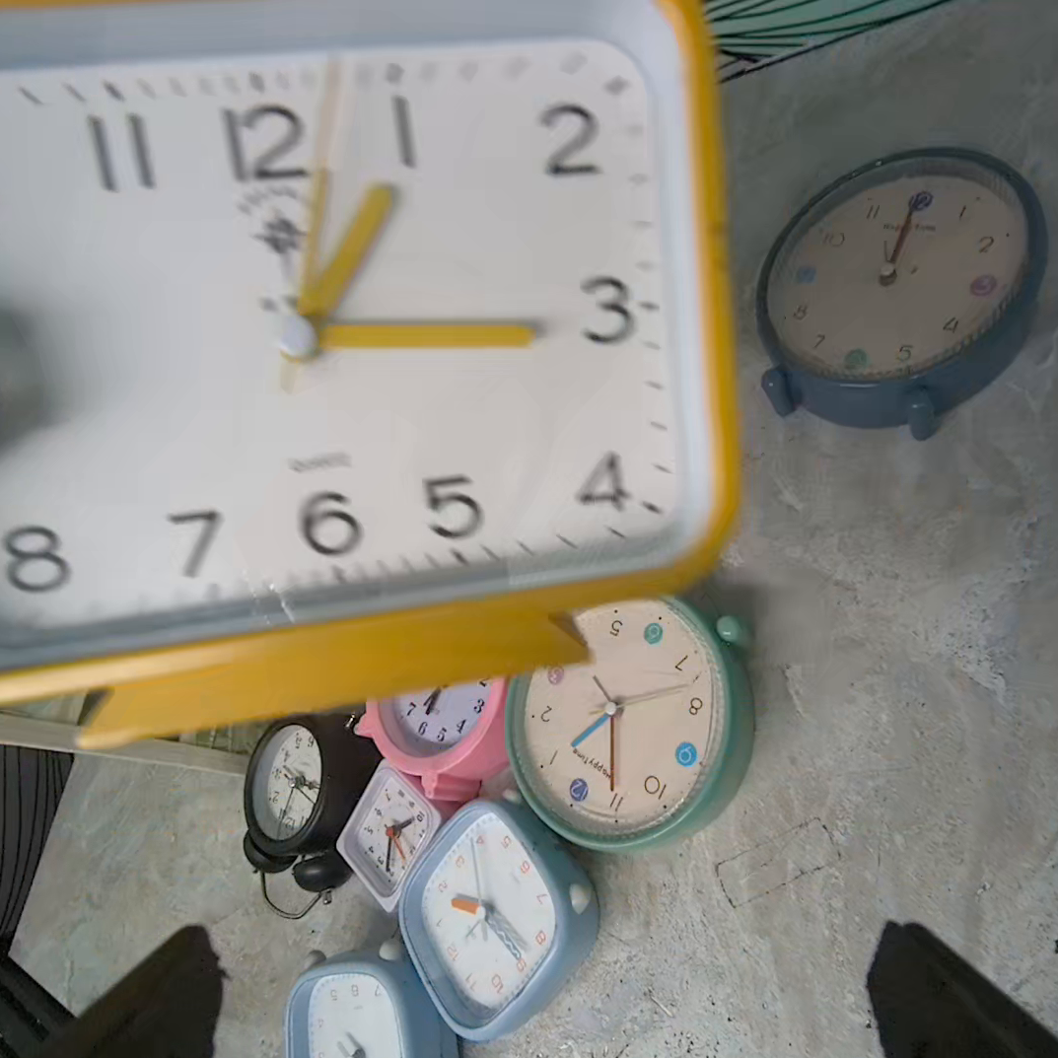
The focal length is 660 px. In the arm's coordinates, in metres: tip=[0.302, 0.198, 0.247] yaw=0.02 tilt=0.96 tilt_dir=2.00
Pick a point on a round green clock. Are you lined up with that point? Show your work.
Round green clock: pixel (631, 729)
Spot straight below the gripper: (815, 909)
Gap right in the picture: about -0.071 m
Gap up in the picture: about 0.075 m
Picture right, in the arm's axes = (cos(yaw), sin(yaw)) = (cos(0.02), sin(0.02)) = (1.000, 0.020)
Picture up, in the arm's axes = (-sin(yaw), cos(yaw)) = (-0.020, 1.000)
Move = gap right * picture right + gap up * picture up = -0.071 * (1.000, 0.020) + 0.075 * (-0.020, 1.000) = (-0.072, 0.074) m
Target = tip + move = (0.302, 0.198) + (-0.072, 0.074) = (0.230, 0.272) m
Length of the move = sqrt((-0.072)^2 + 0.074^2) = 0.103 m
Lined up (within 0.02 m)? 0.103 >= 0.02, so no
